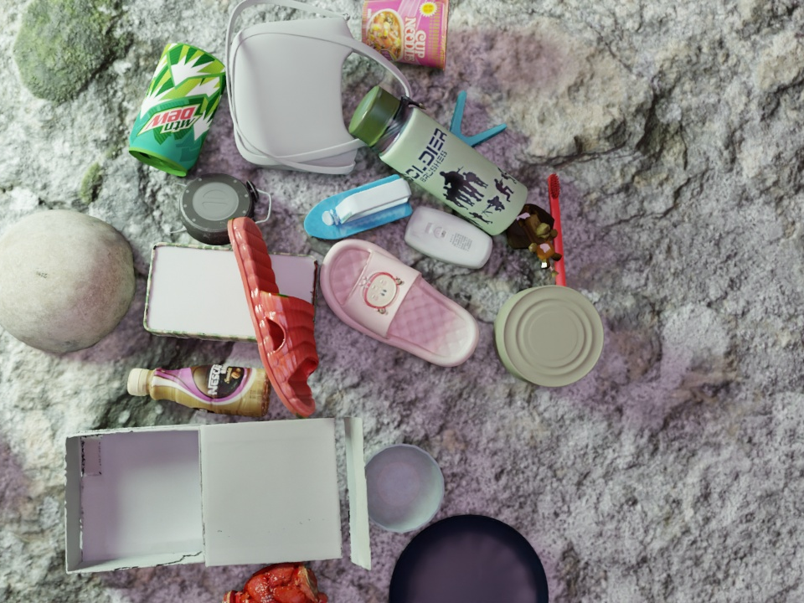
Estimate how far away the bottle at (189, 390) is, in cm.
93.0
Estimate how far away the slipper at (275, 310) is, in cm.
87.9
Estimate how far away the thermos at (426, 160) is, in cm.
94.4
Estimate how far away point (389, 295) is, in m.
0.936
